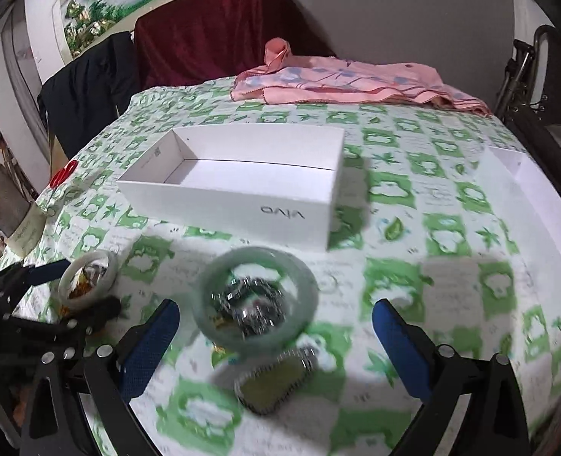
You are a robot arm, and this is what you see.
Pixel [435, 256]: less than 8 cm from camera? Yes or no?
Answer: no
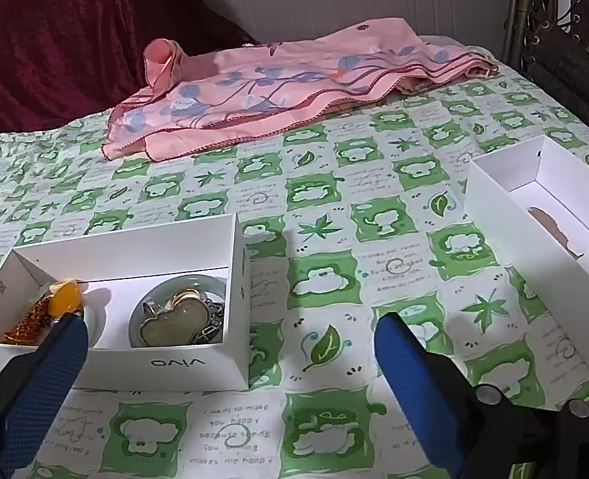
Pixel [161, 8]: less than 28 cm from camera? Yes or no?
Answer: no
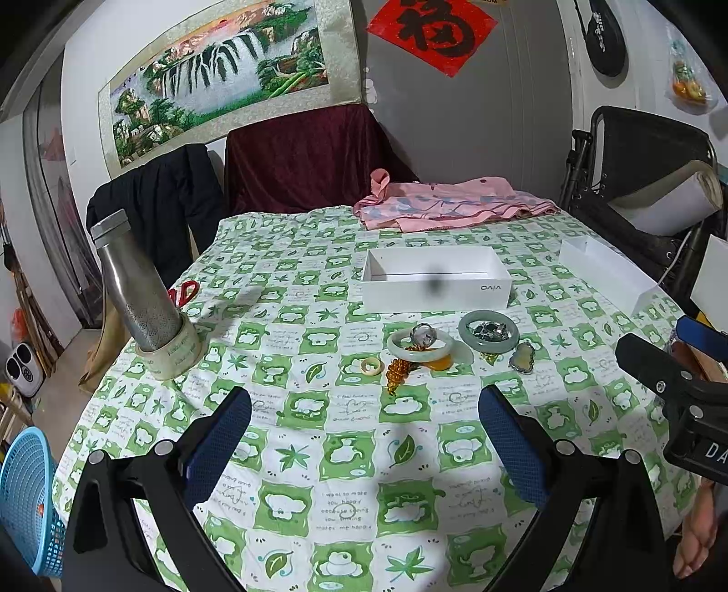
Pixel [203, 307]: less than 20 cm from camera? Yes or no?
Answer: no
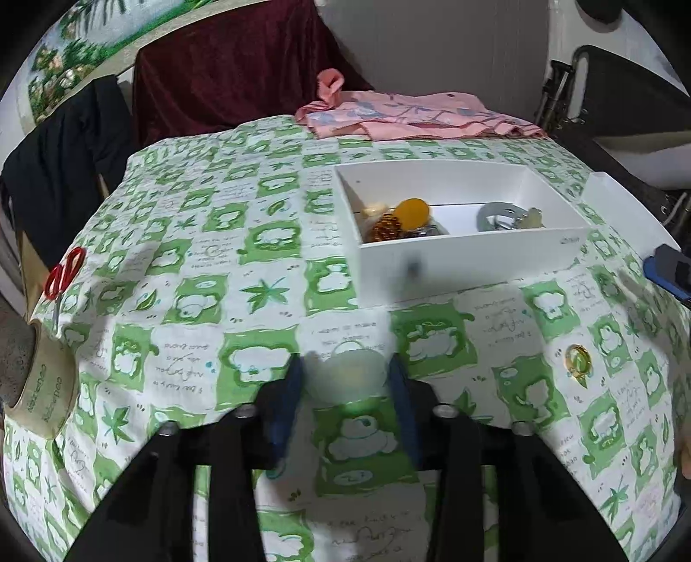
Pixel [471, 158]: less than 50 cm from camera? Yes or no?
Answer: yes
